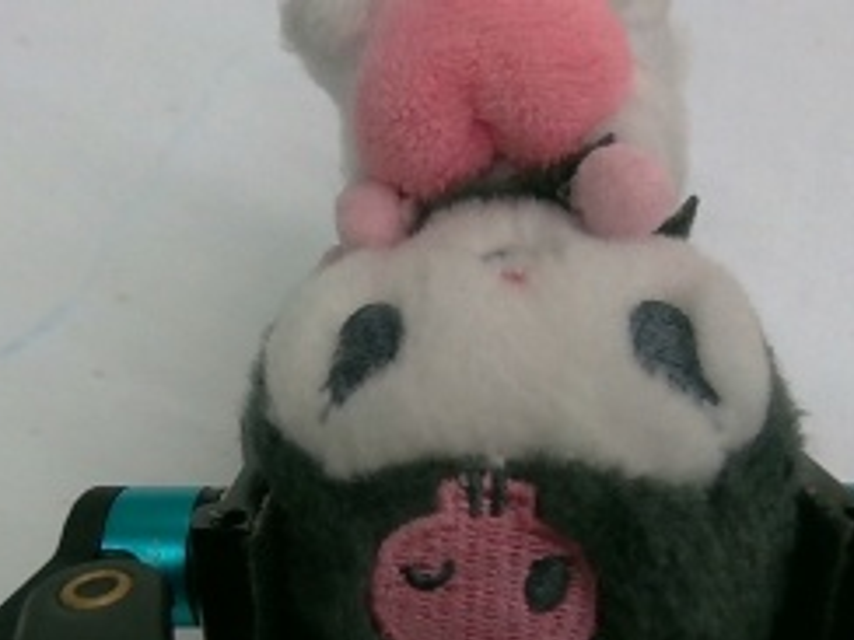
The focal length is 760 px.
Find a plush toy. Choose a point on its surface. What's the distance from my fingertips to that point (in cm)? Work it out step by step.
Where the fingertips would meet: pixel (487, 463), depth ≈ 11.2 cm
Plush toy: pixel (481, 85), depth ≈ 6.7 cm
Ahead = object depth - fingertip depth = 6.7 - 11.2 = -4.5 cm
Right of the fingertips ≈ -0.4 cm
Down from the fingertips ≈ -3.6 cm
Straight-line distance = √(ahead² + right² + down²) = √((-4.5)² + (-0.4)² + (-3.6)²) = 5.8 cm
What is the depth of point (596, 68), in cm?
6.6
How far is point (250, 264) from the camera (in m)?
0.150
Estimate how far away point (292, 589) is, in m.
0.065
